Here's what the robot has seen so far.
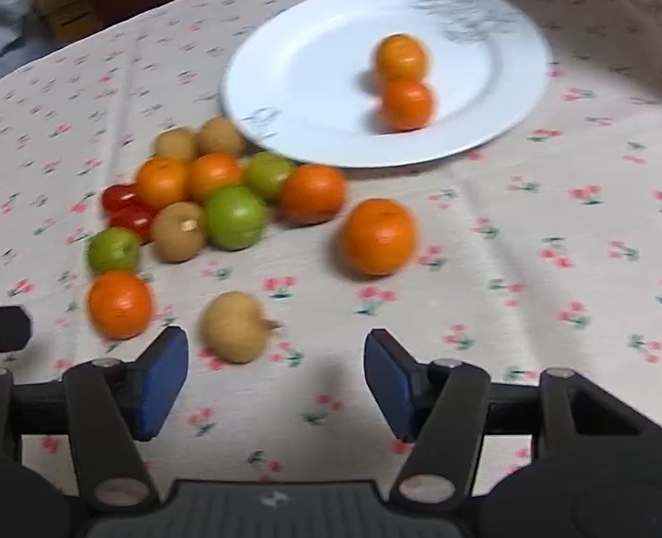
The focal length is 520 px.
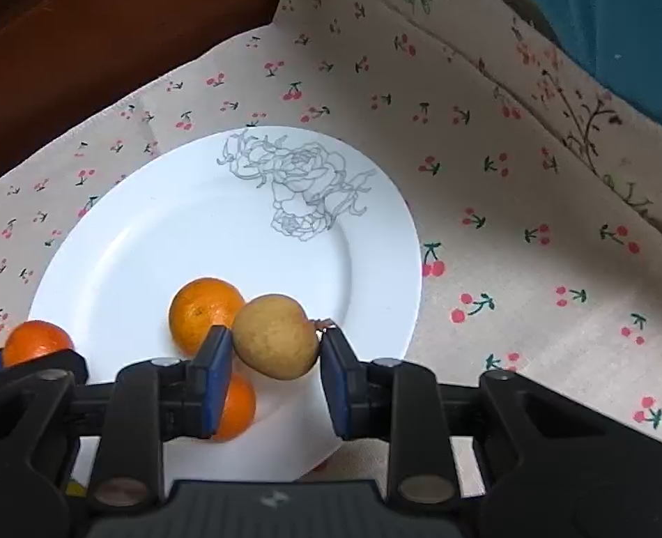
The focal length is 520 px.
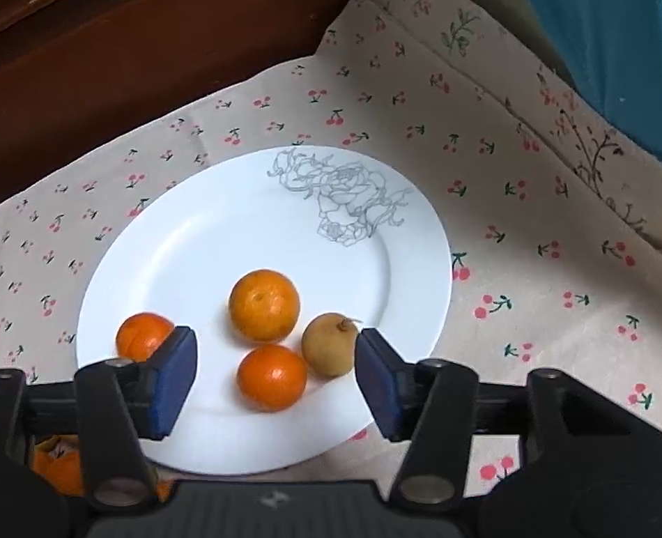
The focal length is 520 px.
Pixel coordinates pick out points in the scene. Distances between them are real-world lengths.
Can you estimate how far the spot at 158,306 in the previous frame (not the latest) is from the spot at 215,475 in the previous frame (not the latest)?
0.10 m
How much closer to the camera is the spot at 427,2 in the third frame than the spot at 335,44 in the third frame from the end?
0.04 m
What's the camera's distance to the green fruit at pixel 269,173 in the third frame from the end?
0.25 m
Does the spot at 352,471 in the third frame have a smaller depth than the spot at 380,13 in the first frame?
yes
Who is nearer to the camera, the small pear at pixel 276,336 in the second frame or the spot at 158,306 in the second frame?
the small pear at pixel 276,336 in the second frame
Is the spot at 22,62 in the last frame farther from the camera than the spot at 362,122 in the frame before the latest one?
yes
